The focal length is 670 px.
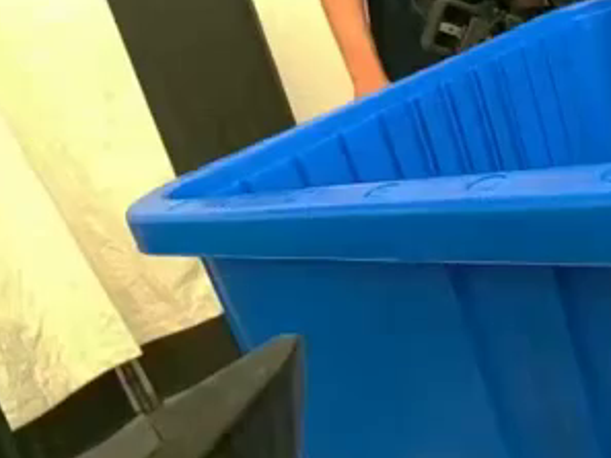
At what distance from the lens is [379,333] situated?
204 millimetres

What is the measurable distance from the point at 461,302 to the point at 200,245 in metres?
0.095

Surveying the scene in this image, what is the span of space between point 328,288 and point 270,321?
0.037 meters

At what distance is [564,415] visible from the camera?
169 mm

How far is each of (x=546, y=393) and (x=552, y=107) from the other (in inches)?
14.23

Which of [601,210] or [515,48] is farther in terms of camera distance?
[515,48]

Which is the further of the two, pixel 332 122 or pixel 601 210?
pixel 332 122

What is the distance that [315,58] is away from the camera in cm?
232.7

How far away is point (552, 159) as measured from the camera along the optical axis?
479 mm

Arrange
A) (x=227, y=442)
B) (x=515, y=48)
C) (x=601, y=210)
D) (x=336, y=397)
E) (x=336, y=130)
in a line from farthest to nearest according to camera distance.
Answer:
1. (x=515, y=48)
2. (x=336, y=130)
3. (x=336, y=397)
4. (x=601, y=210)
5. (x=227, y=442)

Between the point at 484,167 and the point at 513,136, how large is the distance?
0.135 ft

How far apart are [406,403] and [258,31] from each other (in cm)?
214.3

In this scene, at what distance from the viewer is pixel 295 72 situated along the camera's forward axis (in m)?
2.348

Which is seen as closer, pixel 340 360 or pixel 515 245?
pixel 515 245

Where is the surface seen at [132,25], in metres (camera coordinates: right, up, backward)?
(-0.508, 0.613, -2.120)

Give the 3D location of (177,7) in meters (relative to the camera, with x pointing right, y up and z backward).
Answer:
(-0.380, 0.683, -2.147)

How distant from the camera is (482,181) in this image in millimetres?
156

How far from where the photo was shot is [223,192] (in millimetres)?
292

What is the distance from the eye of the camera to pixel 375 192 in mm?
181

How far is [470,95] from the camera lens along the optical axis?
428 mm

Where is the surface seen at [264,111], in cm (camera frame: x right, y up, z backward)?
(-12.5, 38.9, -227.3)

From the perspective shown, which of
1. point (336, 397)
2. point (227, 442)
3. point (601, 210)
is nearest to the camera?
point (227, 442)

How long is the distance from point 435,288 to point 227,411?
111 mm
